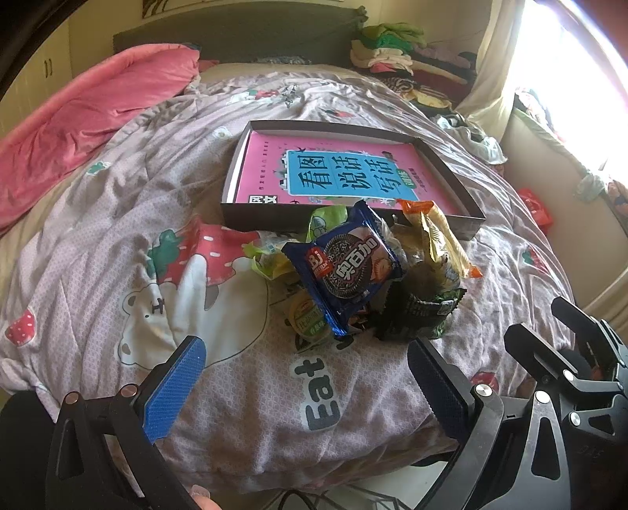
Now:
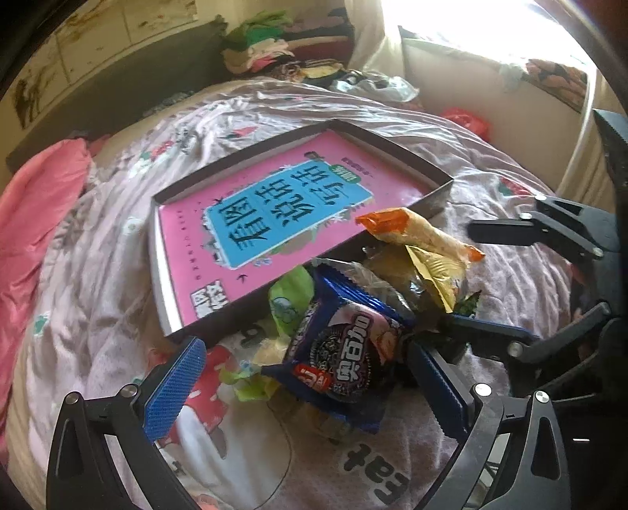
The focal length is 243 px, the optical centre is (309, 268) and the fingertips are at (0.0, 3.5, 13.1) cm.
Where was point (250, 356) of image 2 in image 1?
[276, 243]
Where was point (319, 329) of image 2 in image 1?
[340, 233]
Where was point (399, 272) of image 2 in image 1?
[411, 245]
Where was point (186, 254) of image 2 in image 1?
[259, 171]
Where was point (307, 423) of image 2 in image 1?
[289, 313]
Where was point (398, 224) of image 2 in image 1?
[424, 208]
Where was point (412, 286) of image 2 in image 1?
[416, 256]
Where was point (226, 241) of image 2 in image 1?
[294, 176]
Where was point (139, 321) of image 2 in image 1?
[195, 198]
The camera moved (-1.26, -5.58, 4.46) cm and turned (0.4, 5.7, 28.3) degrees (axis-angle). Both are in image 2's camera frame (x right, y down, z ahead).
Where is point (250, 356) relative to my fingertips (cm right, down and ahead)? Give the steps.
Same point in image 1: (276, 243)
Lens distortion: too large to triangulate
Estimated depth ≈ 14.7 cm
Right of the camera ≈ -3.8 cm
Down from the camera ≈ 5.7 cm
Offset = (right, down, depth) - fingertips = (-3.8, 5.7, 14.7) - (0.0, 3.5, 13.1) = (-3.8, 2.2, 1.6) cm
Between the fingers? no
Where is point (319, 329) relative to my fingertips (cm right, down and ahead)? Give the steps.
Same point in image 1: (340, 233)
Lens distortion: small
Without the rotation = (340, 233) rotated by (-0.4, -5.7, -28.3) degrees = (297, 230)
Shift in y = 230 - 329 = -99 px
Pixels from centre = 230 - 268 = -38 px
Depth = (focal length * move down - pixels from centre * move ahead) / shift = (243 * (-5.58) - (-38) * 4.46) / (-99) = (-1355.94 - (-169.48)) / (-99) = -1186.46 / (-99) = 12.0 cm
Right of the camera = (x - centre x) * depth / focal length = (319 - 309) * 12.0 / 243 = 0.5 cm
Down from the camera = (y - centre y) * depth / focal length = (329 - 268) * 12.0 / 243 = 3.0 cm
Offset = (right, down, depth) - fingertips = (0.5, 3.0, 12.0) - (0.0, 3.5, 13.1) = (0.5, -0.5, -1.1) cm
Between the fingers? yes
